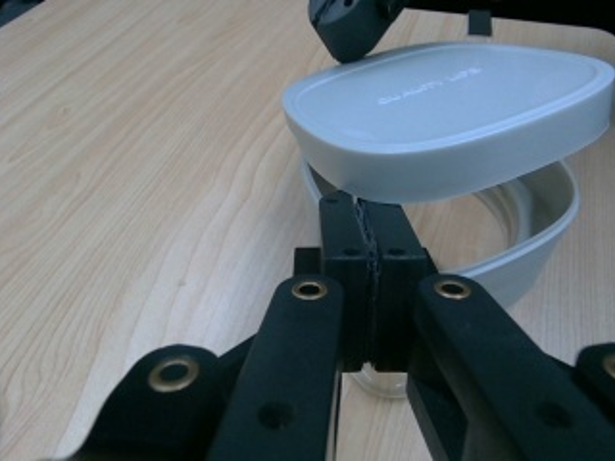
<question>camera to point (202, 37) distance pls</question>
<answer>About 40.7 centimetres</answer>
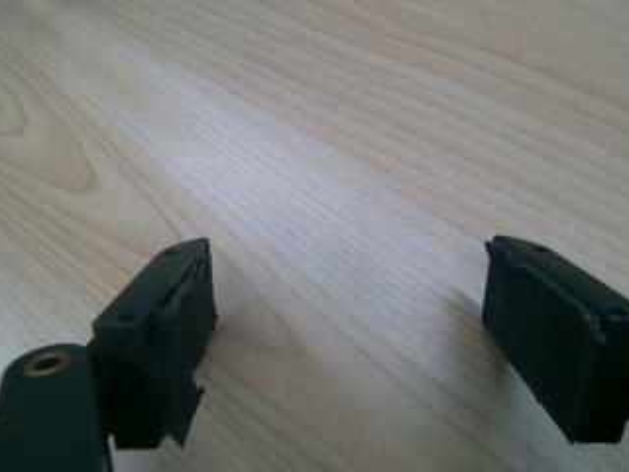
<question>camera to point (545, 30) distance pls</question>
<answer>About 16.5 centimetres</answer>
